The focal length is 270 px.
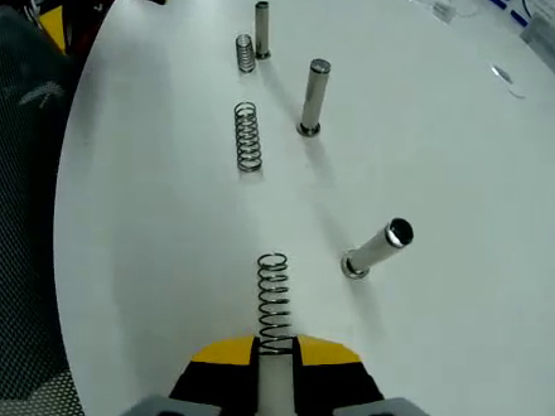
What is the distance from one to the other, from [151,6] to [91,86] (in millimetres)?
210

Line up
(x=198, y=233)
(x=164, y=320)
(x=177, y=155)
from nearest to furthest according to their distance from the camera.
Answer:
(x=164, y=320)
(x=198, y=233)
(x=177, y=155)

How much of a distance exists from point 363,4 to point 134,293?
1.527 ft

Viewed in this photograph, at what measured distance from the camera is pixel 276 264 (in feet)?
0.477

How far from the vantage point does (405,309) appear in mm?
136

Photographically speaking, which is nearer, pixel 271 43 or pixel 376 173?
pixel 376 173

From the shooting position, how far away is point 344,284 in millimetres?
142

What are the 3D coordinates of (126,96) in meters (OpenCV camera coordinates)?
(-0.137, -0.103, 0.201)

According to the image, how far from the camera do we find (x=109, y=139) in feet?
0.589

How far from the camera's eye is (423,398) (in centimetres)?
11.1

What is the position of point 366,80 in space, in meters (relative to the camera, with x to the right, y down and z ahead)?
(0.082, -0.119, 0.218)

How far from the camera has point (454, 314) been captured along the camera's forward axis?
0.134 m

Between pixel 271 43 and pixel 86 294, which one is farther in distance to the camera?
pixel 271 43

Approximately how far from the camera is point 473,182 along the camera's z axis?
17.7cm

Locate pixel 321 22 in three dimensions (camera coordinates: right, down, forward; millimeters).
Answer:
(53, -229, 267)

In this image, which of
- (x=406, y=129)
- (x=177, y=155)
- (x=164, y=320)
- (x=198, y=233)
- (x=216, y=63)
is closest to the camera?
(x=164, y=320)

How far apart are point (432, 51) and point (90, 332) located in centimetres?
45.1

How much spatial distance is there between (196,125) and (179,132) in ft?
0.044

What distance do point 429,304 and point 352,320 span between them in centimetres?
5.2

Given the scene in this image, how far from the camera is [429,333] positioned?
129mm

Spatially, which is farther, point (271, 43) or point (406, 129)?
point (271, 43)

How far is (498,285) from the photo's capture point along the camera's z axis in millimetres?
141

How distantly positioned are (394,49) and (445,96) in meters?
0.084
